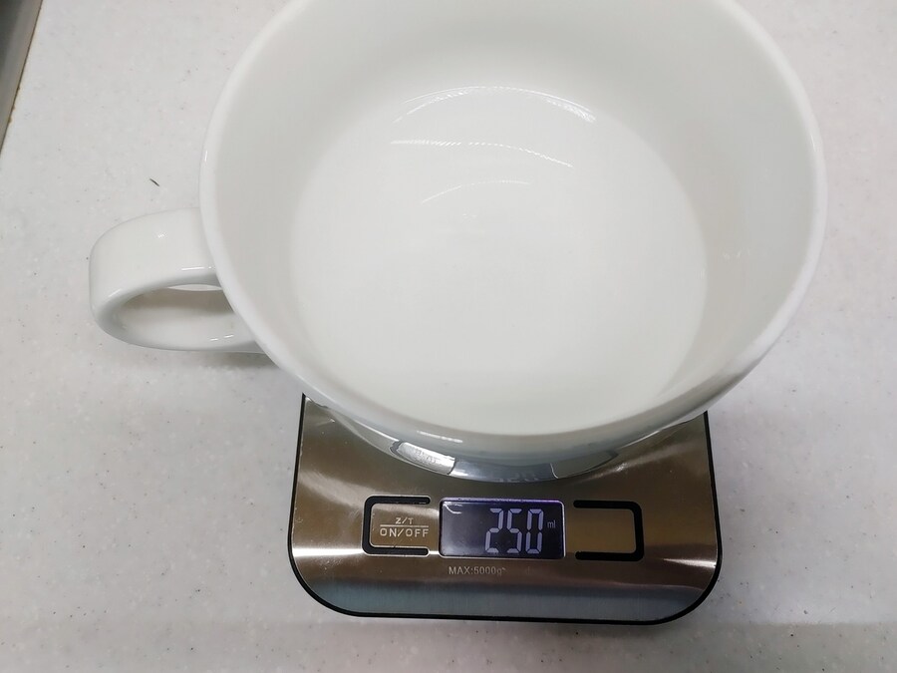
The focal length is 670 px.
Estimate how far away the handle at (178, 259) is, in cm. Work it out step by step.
Endpoints: (97, 322), (244, 322)
Real size ≈ 4.6 cm
Size in the image = 244 − 97 = 147 px
Depth = focal length × real size ÷ size in the image = 670 × 4.6 ÷ 147 = 21.0 cm
